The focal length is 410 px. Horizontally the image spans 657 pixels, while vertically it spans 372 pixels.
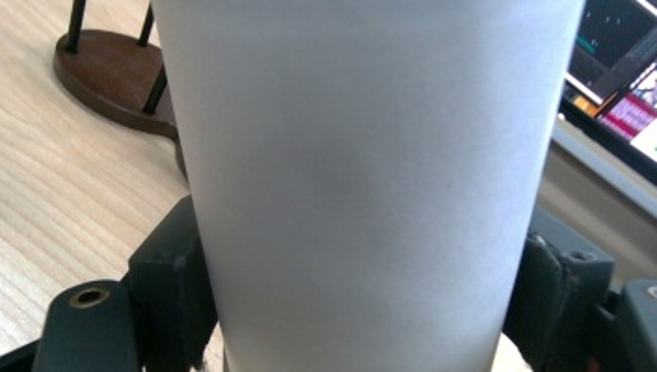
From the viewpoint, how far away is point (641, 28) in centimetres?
155.0

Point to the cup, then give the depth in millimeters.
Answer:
(362, 157), 47 millimeters

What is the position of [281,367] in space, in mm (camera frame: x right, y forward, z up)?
(-8, 67, -30)

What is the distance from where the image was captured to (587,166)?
1.446 meters

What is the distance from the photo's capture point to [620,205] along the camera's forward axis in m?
1.463

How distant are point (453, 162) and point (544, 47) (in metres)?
0.016

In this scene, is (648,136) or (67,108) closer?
(67,108)

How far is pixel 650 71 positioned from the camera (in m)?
1.588

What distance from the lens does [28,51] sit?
248 millimetres

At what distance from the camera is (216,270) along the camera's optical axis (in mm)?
67

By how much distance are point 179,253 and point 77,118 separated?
0.676 ft

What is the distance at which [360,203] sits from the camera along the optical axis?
0.050 m

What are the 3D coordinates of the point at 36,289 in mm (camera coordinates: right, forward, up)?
(-111, 148, -39)

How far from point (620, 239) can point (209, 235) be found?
1814 millimetres

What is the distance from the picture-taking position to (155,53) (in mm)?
311

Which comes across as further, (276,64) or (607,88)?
(607,88)

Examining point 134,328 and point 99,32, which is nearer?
point 134,328

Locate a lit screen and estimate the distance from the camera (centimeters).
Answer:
(635, 69), 159.7 centimeters

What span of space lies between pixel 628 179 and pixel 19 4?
1.708 meters
